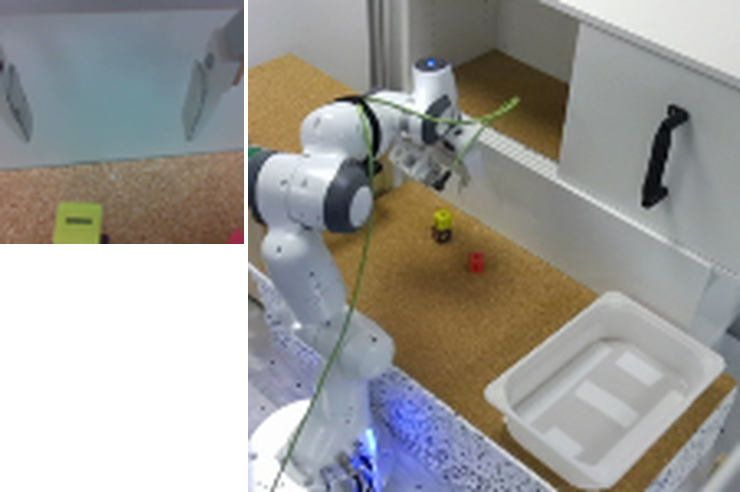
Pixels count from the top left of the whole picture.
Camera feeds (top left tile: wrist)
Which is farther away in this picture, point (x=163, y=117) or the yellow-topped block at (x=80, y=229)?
point (x=163, y=117)
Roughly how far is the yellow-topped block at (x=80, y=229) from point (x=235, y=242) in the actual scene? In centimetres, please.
13.4 cm
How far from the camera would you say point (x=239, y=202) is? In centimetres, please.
36.0 cm
